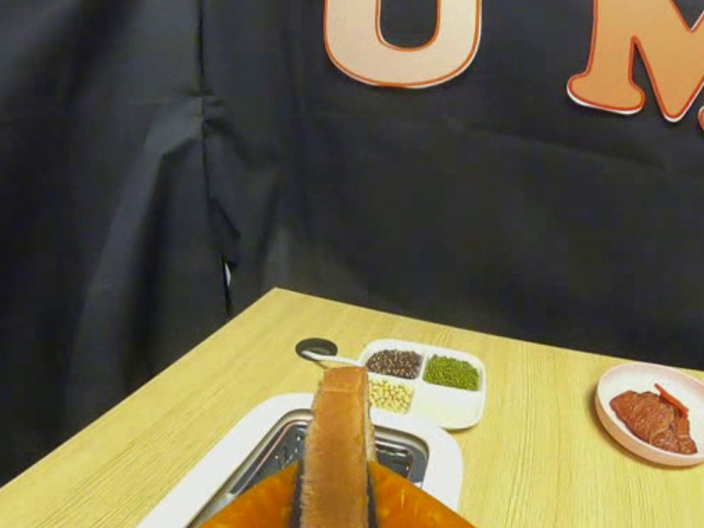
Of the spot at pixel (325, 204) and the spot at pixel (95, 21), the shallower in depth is the spot at pixel (95, 21).
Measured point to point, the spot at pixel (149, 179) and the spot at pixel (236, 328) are 38.8 centimeters apart.
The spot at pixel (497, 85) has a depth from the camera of 65.5 centimeters.
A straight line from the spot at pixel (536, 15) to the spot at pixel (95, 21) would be 72.8 centimeters long.
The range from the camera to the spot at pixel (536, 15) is 57.4 centimeters.
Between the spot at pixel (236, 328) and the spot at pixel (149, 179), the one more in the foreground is the spot at pixel (236, 328).
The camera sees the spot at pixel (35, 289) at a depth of 64.0 centimeters.
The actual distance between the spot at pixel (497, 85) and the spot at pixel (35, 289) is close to 85.9 centimeters.
